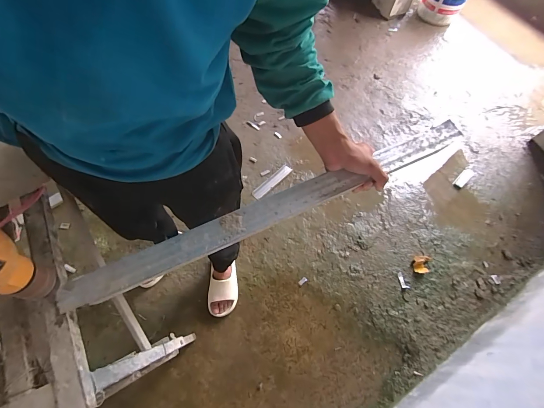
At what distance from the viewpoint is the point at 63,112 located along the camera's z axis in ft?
0.894

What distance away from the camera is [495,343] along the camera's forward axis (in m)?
0.925

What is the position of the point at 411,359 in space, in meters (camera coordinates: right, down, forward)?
(0.518, 0.582, 1.080)

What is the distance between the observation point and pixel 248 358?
1091 millimetres

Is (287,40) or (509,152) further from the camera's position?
(509,152)

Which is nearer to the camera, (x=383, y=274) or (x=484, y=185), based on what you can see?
(x=383, y=274)

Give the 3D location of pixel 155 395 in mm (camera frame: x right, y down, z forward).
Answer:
(-420, 689, 1011)

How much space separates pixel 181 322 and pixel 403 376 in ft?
2.794

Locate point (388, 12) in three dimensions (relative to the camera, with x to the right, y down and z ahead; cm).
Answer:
(77.0, -126.9, 200.0)

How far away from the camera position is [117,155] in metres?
0.399

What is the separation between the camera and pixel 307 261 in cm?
127.7

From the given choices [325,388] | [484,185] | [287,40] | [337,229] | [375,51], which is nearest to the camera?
[287,40]

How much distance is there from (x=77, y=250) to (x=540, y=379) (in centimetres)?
110.6

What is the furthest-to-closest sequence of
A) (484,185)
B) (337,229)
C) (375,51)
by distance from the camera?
(375,51), (484,185), (337,229)

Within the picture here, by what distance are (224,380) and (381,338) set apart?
2.047 ft

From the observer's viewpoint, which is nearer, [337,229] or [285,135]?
[337,229]

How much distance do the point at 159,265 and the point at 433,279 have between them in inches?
47.43

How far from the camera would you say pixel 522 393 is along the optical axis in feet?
2.172

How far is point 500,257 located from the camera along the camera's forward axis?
1266mm

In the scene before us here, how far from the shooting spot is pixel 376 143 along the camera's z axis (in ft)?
5.262

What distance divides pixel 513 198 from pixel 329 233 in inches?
35.09

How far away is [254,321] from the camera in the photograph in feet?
3.776

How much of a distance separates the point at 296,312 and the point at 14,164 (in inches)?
39.83
